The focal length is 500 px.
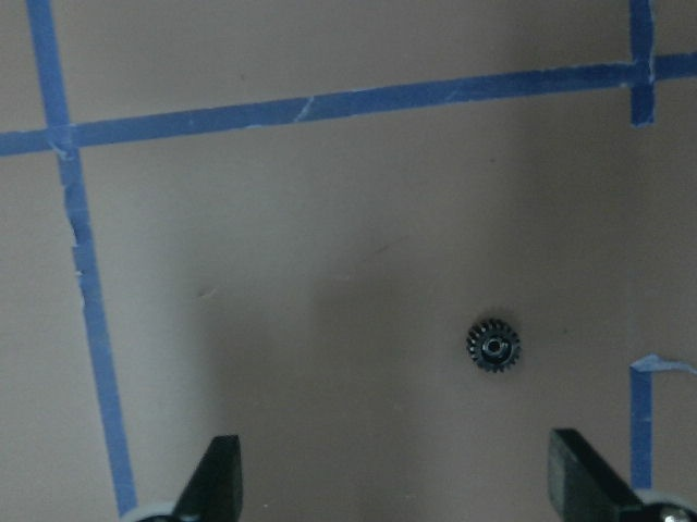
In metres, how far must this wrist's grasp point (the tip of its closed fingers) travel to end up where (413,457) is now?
0.081

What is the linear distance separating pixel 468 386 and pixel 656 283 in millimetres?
93

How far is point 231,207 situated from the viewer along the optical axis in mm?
216

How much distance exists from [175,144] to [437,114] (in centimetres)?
11.0

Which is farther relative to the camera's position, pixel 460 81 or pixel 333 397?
pixel 333 397

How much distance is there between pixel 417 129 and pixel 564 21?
72 mm

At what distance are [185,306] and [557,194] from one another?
16.7 centimetres

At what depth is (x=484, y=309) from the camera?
221 millimetres

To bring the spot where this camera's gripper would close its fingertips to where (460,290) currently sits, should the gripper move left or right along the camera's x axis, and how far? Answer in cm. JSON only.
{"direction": "right", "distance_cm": 3.5}

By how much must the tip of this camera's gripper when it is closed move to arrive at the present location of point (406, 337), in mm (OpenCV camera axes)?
(12, -24, 64)

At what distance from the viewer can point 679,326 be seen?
0.222 m

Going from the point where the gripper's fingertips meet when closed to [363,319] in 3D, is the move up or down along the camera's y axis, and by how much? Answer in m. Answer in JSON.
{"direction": "up", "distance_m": 0.033}

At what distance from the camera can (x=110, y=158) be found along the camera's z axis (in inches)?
8.39

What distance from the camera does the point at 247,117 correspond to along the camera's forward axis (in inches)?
8.27

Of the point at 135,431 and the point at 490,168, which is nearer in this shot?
the point at 490,168

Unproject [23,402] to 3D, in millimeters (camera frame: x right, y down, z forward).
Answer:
(-150, 64, 230)

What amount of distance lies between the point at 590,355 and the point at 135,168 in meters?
0.214

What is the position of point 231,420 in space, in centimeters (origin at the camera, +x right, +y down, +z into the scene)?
(-5.5, 7.2, 23.1)

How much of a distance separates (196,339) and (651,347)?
20.2 cm

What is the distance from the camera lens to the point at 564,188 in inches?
8.38

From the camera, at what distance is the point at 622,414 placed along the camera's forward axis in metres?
0.228

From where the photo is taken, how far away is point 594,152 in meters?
0.211

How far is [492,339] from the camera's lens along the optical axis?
22.1 centimetres

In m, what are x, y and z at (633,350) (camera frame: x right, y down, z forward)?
(0.125, 0.039, 0.224)
